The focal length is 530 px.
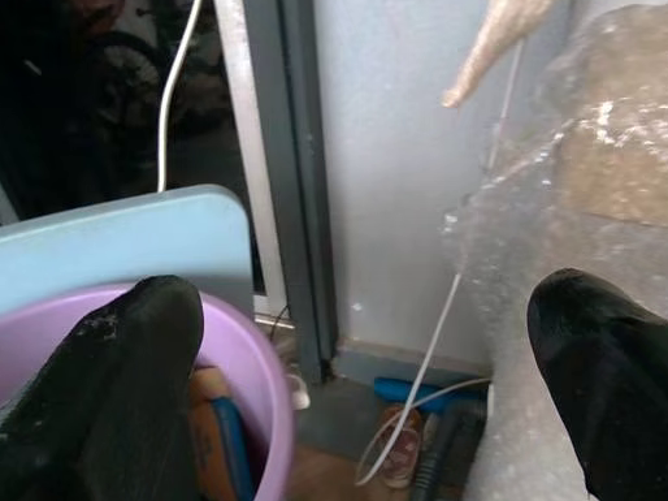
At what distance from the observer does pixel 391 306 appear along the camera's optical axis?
3.053ft

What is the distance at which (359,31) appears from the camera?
721 mm

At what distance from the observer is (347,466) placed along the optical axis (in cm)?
90.2

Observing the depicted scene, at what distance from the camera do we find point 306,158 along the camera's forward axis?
31.73 inches

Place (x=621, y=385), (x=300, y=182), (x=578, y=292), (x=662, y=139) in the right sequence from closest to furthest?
1. (x=621, y=385)
2. (x=578, y=292)
3. (x=662, y=139)
4. (x=300, y=182)

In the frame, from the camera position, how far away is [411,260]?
878 mm

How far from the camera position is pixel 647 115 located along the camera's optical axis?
0.158 meters

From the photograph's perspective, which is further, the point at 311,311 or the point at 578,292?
the point at 311,311

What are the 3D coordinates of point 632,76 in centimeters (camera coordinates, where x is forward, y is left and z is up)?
(16.2, -9.2, 5.3)

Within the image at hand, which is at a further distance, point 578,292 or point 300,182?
point 300,182

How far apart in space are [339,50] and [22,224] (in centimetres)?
47.7

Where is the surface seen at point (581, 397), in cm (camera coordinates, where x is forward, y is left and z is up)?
(8.1, -3.9, -2.3)

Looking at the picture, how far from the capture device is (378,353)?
97.2cm

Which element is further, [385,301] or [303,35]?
[385,301]

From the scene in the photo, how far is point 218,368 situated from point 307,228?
1.428 ft

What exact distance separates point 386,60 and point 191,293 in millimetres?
690

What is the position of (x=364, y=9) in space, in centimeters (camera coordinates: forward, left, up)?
(70.3, -4.0, 31.5)

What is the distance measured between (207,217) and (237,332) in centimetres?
11.1

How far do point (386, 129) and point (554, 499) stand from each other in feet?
2.047

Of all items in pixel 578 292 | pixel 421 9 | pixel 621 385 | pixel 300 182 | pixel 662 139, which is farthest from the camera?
pixel 300 182

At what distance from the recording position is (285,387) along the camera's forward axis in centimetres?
38.2

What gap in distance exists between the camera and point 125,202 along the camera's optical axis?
0.461 meters

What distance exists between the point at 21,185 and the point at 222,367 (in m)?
0.872
